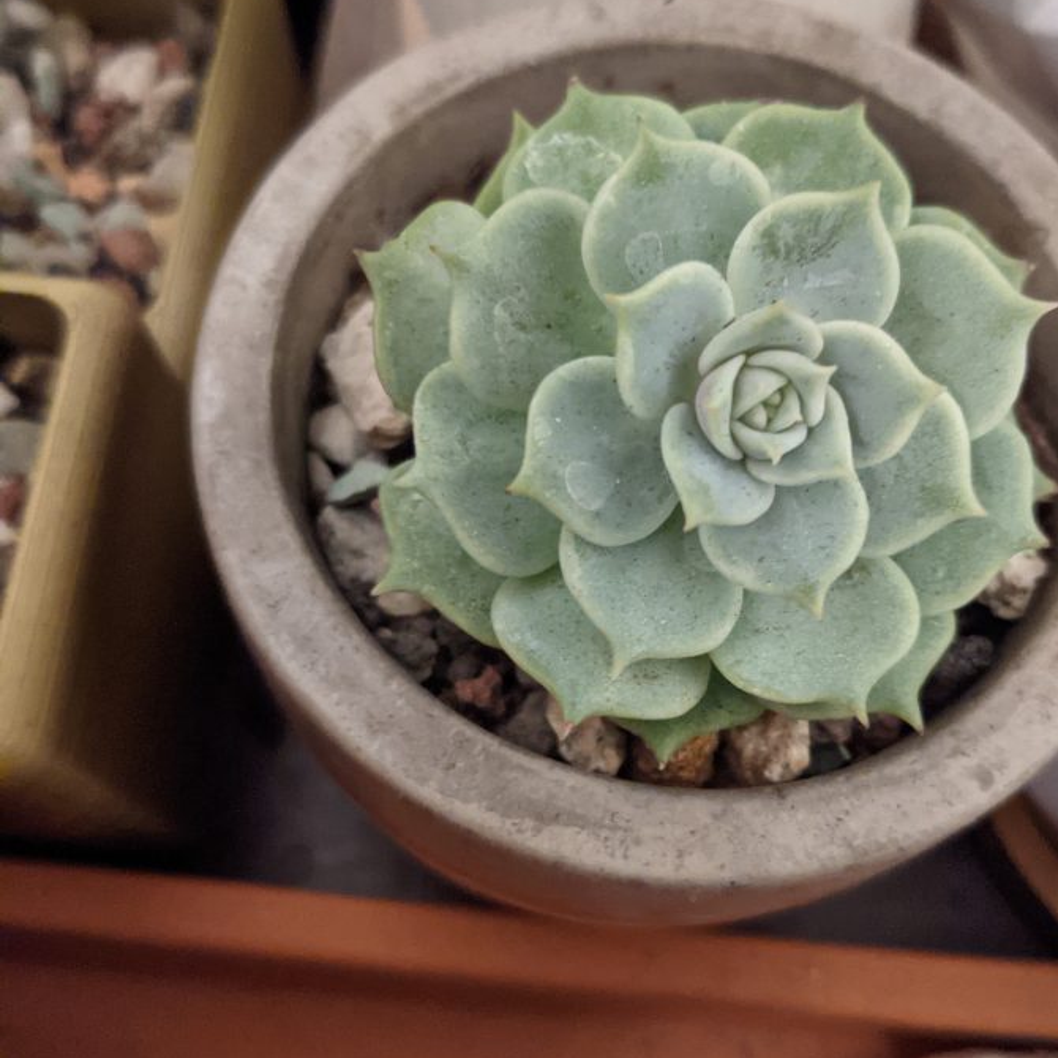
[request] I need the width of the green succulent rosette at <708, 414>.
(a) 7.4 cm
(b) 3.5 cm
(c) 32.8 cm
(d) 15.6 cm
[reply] (a)
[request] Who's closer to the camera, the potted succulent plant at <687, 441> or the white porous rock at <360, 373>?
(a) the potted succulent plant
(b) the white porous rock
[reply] (a)
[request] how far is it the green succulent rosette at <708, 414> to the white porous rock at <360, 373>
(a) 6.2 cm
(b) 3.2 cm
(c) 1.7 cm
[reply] (a)
